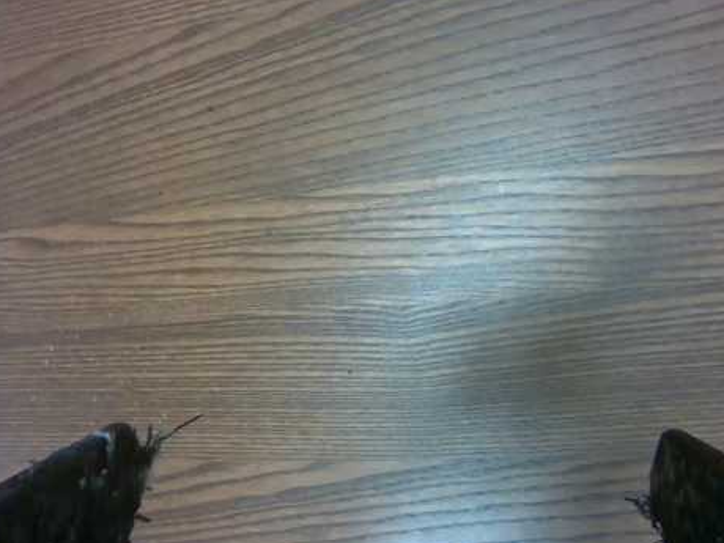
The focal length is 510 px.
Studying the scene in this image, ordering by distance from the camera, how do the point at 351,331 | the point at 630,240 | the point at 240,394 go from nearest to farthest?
the point at 630,240 → the point at 351,331 → the point at 240,394

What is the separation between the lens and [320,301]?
315 millimetres

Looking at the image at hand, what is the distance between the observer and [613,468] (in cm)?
26.7

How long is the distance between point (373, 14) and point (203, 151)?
0.137m

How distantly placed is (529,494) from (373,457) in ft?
0.301

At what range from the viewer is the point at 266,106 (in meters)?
0.325

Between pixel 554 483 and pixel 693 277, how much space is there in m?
0.135

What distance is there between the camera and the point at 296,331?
320 millimetres

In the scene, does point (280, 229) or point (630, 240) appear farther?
point (280, 229)

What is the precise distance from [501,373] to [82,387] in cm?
28.2

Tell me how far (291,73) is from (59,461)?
28.6cm

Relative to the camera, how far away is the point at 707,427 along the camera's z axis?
25.3cm

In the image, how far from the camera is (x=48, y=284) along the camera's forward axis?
0.374 metres

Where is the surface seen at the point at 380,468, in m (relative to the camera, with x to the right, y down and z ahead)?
(0.011, 0.117, 0.305)

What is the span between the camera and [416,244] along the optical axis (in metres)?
0.298

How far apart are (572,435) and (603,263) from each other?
3.78 inches

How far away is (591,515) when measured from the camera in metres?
0.270

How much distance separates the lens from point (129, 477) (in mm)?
90

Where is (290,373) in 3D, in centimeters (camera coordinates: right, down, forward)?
(-4.3, 6.3, 32.1)

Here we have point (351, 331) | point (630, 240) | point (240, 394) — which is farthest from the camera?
point (240, 394)

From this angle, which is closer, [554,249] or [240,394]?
[554,249]

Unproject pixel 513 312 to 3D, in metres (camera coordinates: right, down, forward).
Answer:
(0.086, 0.023, 0.282)
